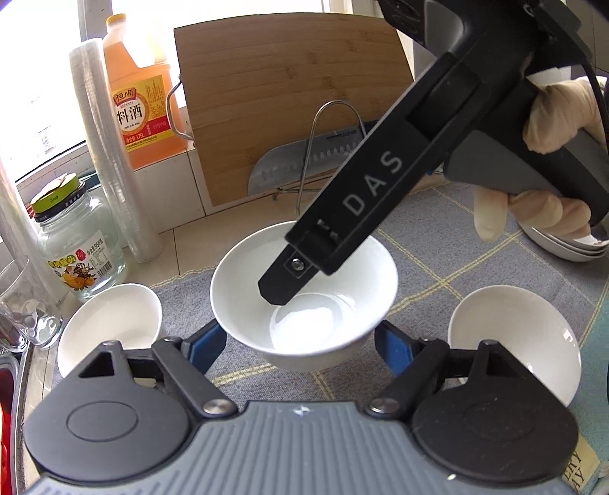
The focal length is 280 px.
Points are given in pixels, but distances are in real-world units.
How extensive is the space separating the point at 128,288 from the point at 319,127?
0.282 m

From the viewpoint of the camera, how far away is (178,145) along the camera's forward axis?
1.148 feet

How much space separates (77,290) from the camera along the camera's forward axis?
26.8 centimetres

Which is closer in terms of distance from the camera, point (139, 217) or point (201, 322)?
point (201, 322)

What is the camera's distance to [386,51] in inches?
13.63

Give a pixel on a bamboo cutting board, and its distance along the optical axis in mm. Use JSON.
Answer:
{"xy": [289, 95], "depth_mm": 315}

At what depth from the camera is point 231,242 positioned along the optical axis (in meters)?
0.351

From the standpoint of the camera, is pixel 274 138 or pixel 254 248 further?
pixel 274 138

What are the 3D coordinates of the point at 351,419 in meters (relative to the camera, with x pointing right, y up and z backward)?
(0.011, -0.035, -0.053)

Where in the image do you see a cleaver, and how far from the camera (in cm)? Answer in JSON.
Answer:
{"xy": [289, 163], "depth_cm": 32.9}

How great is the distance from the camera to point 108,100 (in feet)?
0.745

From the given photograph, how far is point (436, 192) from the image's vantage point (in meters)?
0.398

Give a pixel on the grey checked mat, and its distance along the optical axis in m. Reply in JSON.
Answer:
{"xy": [438, 251], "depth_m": 0.294}

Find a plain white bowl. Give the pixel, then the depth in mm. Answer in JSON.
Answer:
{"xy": [305, 305], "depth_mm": 180}

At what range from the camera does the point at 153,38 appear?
0.270m

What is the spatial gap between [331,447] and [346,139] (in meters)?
0.355

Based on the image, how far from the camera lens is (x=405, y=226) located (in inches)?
13.25

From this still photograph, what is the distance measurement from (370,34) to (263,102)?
222mm

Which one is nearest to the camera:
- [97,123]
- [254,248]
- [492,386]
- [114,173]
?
[492,386]

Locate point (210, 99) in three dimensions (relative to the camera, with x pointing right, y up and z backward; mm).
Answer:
(-107, 184, -285)

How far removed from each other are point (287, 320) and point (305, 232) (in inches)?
4.24
